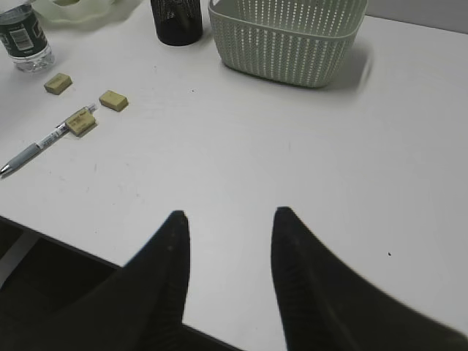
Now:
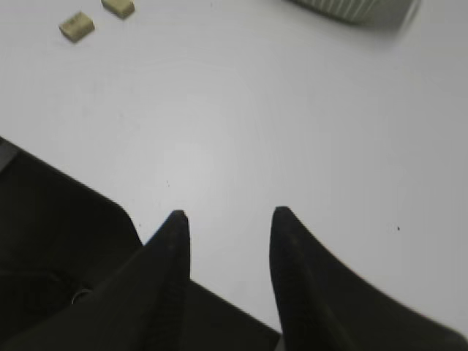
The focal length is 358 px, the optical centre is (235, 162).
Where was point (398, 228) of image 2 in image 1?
[389, 254]
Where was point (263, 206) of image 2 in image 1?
[258, 253]
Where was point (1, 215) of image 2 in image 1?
[14, 323]
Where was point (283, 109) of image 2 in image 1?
[265, 165]
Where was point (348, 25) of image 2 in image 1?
[312, 90]
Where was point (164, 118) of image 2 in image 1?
[161, 187]
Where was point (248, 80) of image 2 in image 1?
[232, 145]
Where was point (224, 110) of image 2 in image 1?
[213, 172]
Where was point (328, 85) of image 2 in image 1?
[303, 140]
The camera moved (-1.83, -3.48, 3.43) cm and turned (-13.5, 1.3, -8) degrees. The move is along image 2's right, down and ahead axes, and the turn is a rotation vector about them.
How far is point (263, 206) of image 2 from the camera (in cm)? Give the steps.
In image 1: (258, 253)
Lens distortion: small
With the camera's turn undone = (258, 253) rotated by (13.5, -1.3, 8) degrees = (243, 169)
Parallax in y = 169 - 206 = -37 px
Pixels from centre = 169 - 162 = 7 px
Depth = (focal length · move down - pixels from centre · move ahead) / parallax = (358 · (-3.48) - 7 · 3.43) / (-37) = (-1245.84 - 24.01) / (-37) = -1269.85 / (-37) = 34.3 cm
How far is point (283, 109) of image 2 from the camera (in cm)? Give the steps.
In image 1: (265, 165)
Lens distortion: small
With the camera's turn undone = (265, 165) rotated by (13.5, -1.3, 8) degrees = (263, 83)
Parallax in y = 83 - 109 = -26 px
Pixels from centre = 83 - 162 = -79 px
Depth = (focal length · move down - pixels from centre · move ahead) / parallax = (358 · (-3.48) - (-79) · 3.43) / (-26) = (-1245.84 - (-270.97)) / (-26) = -974.87 / (-26) = 37.5 cm
